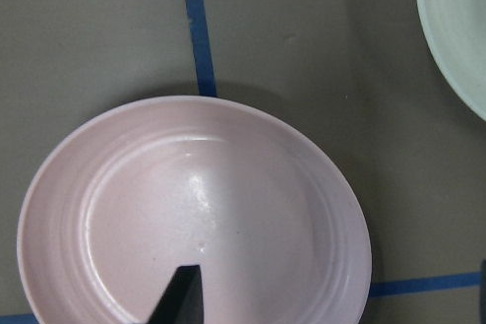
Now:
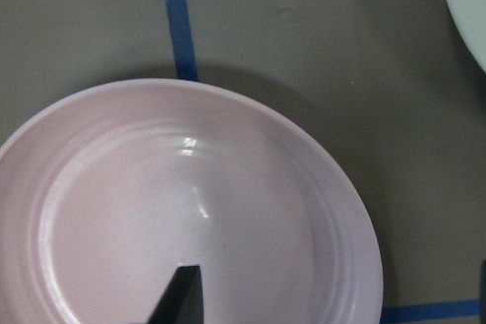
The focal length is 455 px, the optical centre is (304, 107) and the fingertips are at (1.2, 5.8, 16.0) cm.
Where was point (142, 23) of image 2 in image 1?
[169, 46]
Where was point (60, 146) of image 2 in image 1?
[98, 149]
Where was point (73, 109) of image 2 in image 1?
[109, 122]
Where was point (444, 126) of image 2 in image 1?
[422, 132]
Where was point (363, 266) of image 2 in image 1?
[355, 248]
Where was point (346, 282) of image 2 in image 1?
[341, 261]
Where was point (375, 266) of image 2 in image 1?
[365, 248]
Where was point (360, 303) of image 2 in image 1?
[352, 279]
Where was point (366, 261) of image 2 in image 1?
[358, 244]
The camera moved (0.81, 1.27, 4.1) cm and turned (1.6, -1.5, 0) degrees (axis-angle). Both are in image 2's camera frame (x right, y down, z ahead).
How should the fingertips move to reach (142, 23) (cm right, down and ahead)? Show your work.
Same point in image 1: (169, 46)
Lens distortion: small
With the camera's turn undone = (169, 46) rotated by (-1.6, 1.5, 0) degrees = (182, 59)
Shift in x = 182 - 142 = 40 px
Pixels from centre = 182 - 304 = -122 px
Depth = (focal length × move right - pixels from centre × move ahead) / shift = (455 × 0.81 - (-122) × 4.1) / 40 = (368.55 - (-500.2)) / 40 = 868.75 / 40 = 21.7 cm
Right of the camera = (x - centre x) × depth / focal length = (142 - 304) × 21.7 / 455 = -7.7 cm
Down from the camera = (y - centre y) × depth / focal length = (23 - 107) × 21.7 / 455 = -4.0 cm
Offset = (right, down, depth) - fingertips = (-7.7, -4.0, 21.7) - (1.2, 5.8, 16.0) = (-8.9, -9.8, 5.7) cm
Would closing now pinch that exact spot? no
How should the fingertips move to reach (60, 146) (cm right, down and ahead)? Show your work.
Same point in image 1: (98, 149)
Lens distortion: small
With the camera's turn undone = (98, 149) rotated by (-1.6, 1.5, 0) degrees = (112, 161)
Shift in x = 112 - 60 = 52 px
Pixels from centre = 112 - 304 = -192 px
Depth = (focal length × move right - pixels from centre × move ahead) / shift = (455 × 0.81 - (-192) × 4.1) / 52 = (368.55 - (-787.2)) / 52 = 1155.75 / 52 = 22.2 cm
Right of the camera = (x - centre x) × depth / focal length = (60 - 304) × 22.2 / 455 = -11.9 cm
Down from the camera = (y - centre y) × depth / focal length = (146 - 107) × 22.2 / 455 = 1.9 cm
Offset = (right, down, depth) - fingertips = (-11.9, 1.9, 22.2) - (1.2, 5.8, 16.0) = (-13.1, -3.9, 6.2) cm
Would closing now pinch that exact spot? no
